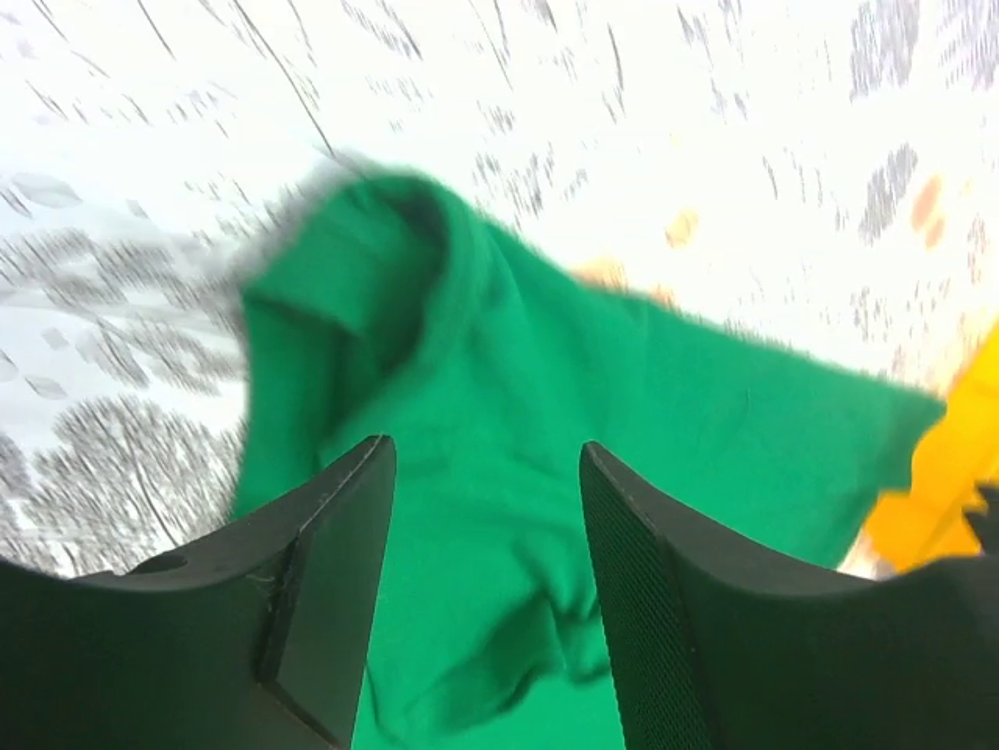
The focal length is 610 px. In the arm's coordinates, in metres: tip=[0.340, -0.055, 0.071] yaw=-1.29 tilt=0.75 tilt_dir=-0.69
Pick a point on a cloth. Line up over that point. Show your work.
Cloth: at (408, 321)
Spot straight below the gripper: (399, 391)
Gap right in the image ≈ 0.007 m
Gap up in the image ≈ 0.018 m
Image right, in the arm's axes = (cos(yaw), sin(yaw)) = (cos(-1.29), sin(-1.29)) = (0.277, -0.961)
Image up, in the arm's axes = (-sin(yaw), cos(yaw)) = (0.961, 0.277)
Move = gap right * image right + gap up * image up = 0.007 * (0.277, -0.961) + 0.018 * (0.961, 0.277) = (0.019, -0.002) m
New position = tip + move = (0.340, -0.055) + (0.019, -0.002) = (0.359, -0.057) m
Distance to move = sqrt(0.019^2 + (-0.002)^2) = 0.019 m
Already lined up (within 0.02 m)? 0.019 < 0.02, so yes
